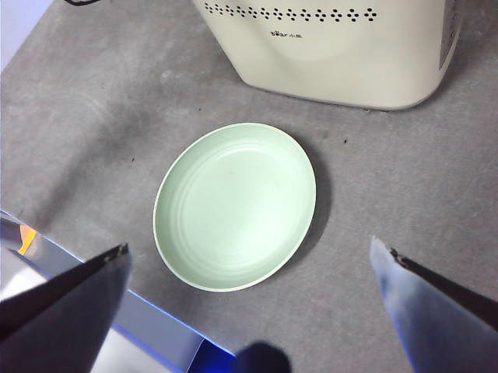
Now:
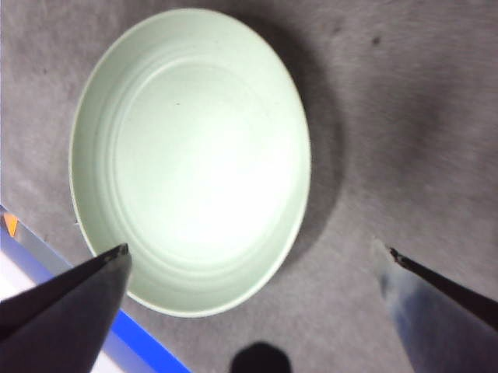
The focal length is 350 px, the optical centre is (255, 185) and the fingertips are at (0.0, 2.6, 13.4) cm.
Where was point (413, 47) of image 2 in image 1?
[363, 143]
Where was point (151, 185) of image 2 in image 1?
[208, 220]
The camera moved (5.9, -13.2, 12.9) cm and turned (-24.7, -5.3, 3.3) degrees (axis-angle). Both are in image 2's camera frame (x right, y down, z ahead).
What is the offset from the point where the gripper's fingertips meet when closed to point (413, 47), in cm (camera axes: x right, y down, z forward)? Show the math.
Same point in image 1: (363, 143)
Lens distortion: small
Without the rotation = (363, 143) rotated by (24.7, 5.3, -3.3) degrees = (414, -44)
Disparity in y = -44 - 47 = -91 px
Pixels from centre = -44 - 185 = -229 px
Depth = (focal length * move down - pixels from centre * move ahead) / disparity = (350 * (-13.2) - (-229) * 12.9) / (-91) = (-4620 - (-2954.1)) / (-91) = -1665.9 / (-91) = 18.3 cm
Right of the camera = (x - centre x) * depth / focal length = (413 - 255) * 18.3 / 350 = 8.3 cm
Down from the camera = (y - centre y) * depth / focal length = (47 - 185) * 18.3 / 350 = -7.2 cm
Offset = (right, down, depth) - fingertips = (8.3, -7.2, 18.3) - (0.0, 2.6, 13.4) = (8.3, -9.8, 4.9) cm
Would the fingertips close on that exact spot? no
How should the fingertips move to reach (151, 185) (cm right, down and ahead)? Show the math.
Same point in image 1: (208, 220)
Lens distortion: small
Without the rotation = (208, 220) rotated by (24.7, 5.3, -3.3) degrees = (237, 67)
Disparity in y = 67 - 185 = -118 px
Pixels from centre = 67 - 185 = -118 px
Depth = (focal length * move down - pixels from centre * move ahead) / disparity = (350 * (-13.2) - (-118) * 12.9) / (-118) = (-4620 - (-1522.2)) / (-118) = -3097.8 / (-118) = 26.3 cm
Right of the camera = (x - centre x) * depth / focal length = (151 - 255) * 26.3 / 350 = -7.8 cm
Down from the camera = (y - centre y) * depth / focal length = (185 - 185) * 26.3 / 350 = 0.0 cm
Offset = (right, down, depth) - fingertips = (-7.8, 0.0, 26.3) - (0.0, 2.6, 13.4) = (-7.8, -2.6, 12.9) cm
Would the fingertips close on that exact spot? no
